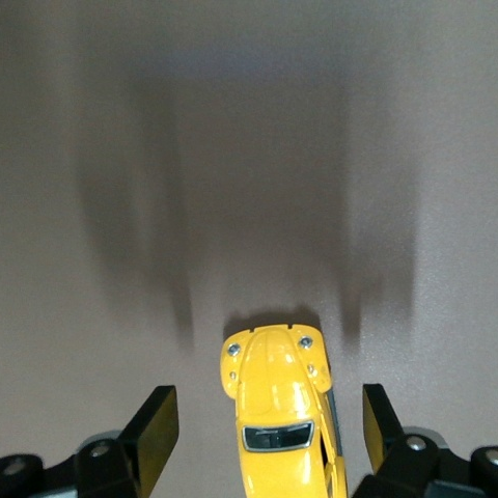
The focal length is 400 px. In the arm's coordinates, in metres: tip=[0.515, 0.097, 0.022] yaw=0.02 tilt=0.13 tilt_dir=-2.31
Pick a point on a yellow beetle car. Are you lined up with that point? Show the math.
Yellow beetle car: at (280, 406)
Going straight down, the gripper lands at: (270, 396)
Error right in the image ≈ 0.005 m
Error up in the image ≈ 0.003 m
Image right, in the arm's axes = (cos(yaw), sin(yaw)) = (cos(0.02), sin(0.02)) = (1.000, 0.020)
Image up, in the arm's axes = (-sin(yaw), cos(yaw)) = (-0.020, 1.000)
Move = error right × image right + error up × image up = 0.005 × (1.000, 0.020) + 0.003 × (-0.020, 1.000) = (0.005, 0.003) m
New position = tip + move = (0.515, 0.097) + (0.005, 0.003) = (0.520, 0.100) m
Distance to move = √(0.005² + 0.003²) = 0.006 m
Lined up (within 0.02 m)? 0.006 < 0.02, so yes
